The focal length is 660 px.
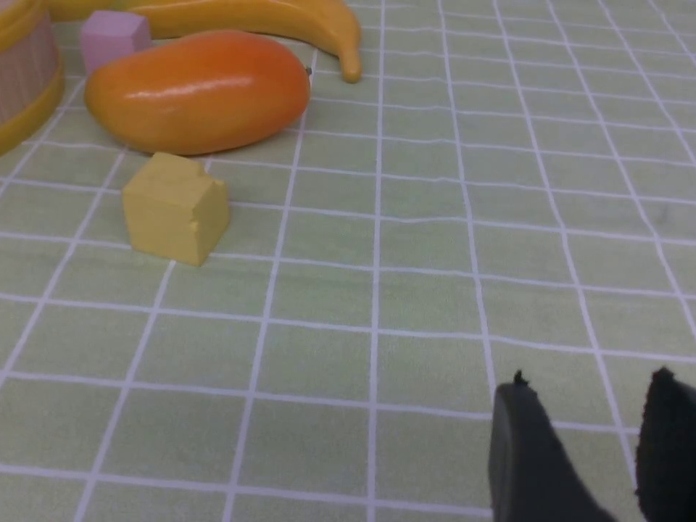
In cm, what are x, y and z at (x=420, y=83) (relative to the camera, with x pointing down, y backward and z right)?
(-12.2, -45.7, 5.0)

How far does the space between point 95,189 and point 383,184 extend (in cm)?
15.6

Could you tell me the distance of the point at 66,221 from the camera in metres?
0.329

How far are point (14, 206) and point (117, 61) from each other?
9.5cm

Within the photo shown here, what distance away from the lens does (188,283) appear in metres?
0.305

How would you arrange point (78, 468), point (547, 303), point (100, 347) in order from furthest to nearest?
point (547, 303) → point (100, 347) → point (78, 468)

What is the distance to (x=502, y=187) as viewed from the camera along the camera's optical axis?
37.6cm

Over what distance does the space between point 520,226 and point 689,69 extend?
0.245m

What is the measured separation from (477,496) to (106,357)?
157 millimetres

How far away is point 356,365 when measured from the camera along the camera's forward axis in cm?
27.7

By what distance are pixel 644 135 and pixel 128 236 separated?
320 millimetres

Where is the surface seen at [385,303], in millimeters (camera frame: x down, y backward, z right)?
(20, -304, 17)

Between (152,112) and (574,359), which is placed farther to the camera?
(152,112)

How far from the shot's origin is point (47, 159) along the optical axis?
363 millimetres

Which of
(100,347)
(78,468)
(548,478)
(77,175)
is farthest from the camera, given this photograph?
(77,175)

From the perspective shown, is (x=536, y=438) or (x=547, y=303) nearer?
(x=536, y=438)

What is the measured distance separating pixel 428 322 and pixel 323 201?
97 mm

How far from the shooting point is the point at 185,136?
0.354m

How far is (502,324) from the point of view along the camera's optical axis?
299mm

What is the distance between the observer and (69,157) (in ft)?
1.201

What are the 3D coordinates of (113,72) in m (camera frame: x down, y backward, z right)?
(-0.100, -0.350, -0.125)

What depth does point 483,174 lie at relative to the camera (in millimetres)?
383

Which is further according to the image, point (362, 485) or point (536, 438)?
point (362, 485)
